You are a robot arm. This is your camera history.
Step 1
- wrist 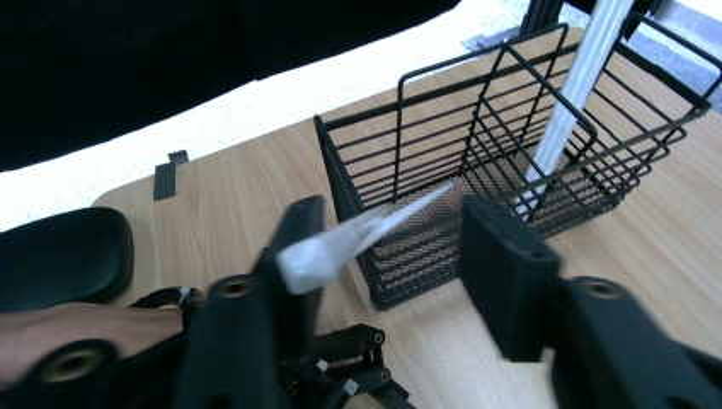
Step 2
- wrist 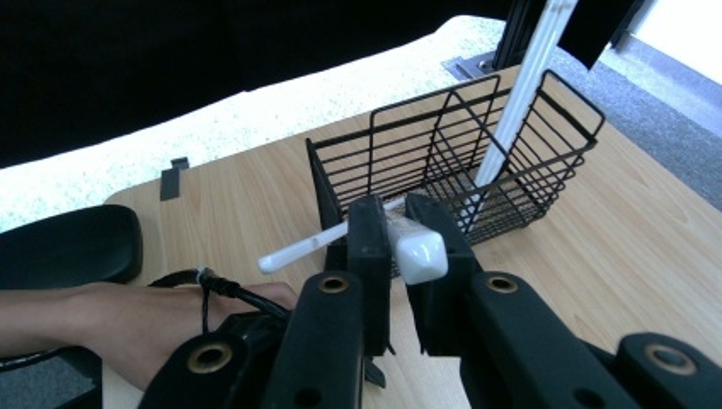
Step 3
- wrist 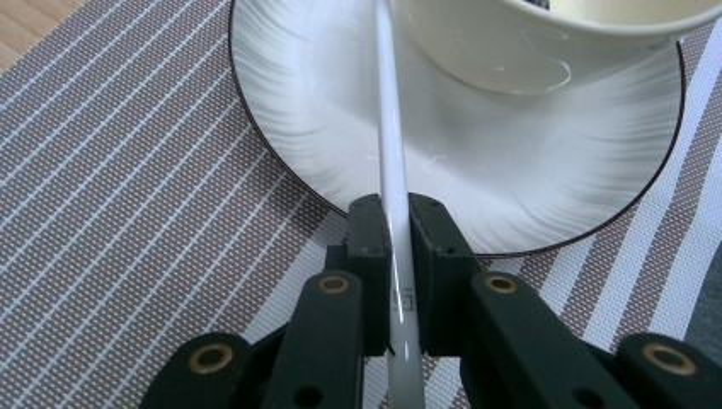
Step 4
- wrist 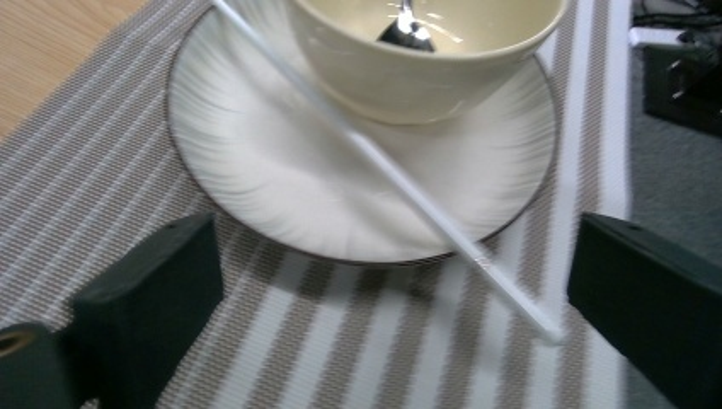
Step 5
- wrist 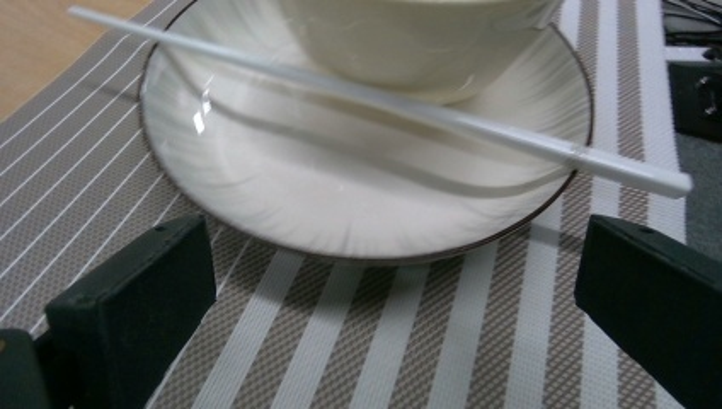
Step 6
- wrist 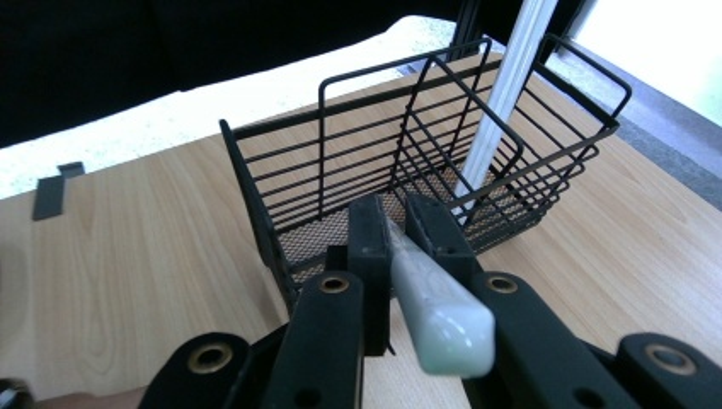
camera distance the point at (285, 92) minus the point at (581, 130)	100 centimeters
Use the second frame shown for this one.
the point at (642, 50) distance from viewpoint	156 centimeters
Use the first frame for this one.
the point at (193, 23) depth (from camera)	95 centimeters
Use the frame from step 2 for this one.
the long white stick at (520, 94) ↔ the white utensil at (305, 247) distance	23 centimeters
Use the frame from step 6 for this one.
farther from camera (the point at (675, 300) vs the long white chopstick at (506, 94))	the point at (675, 300)
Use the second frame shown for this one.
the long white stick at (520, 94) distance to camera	30 centimeters
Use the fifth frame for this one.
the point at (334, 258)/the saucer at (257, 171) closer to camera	the point at (334, 258)
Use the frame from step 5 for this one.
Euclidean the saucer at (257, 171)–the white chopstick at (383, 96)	6 centimeters
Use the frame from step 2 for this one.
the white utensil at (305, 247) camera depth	17 centimeters
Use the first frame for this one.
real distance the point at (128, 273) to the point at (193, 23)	86 centimeters
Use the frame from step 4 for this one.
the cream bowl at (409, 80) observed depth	13 centimeters
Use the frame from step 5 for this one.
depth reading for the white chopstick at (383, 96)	14 centimeters
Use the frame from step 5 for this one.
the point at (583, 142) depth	13 centimeters
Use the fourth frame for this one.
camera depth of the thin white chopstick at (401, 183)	17 centimeters
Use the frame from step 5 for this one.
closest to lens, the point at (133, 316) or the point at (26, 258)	the point at (133, 316)
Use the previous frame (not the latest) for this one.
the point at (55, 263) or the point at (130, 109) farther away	the point at (130, 109)
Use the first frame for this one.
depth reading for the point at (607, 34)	23 centimeters
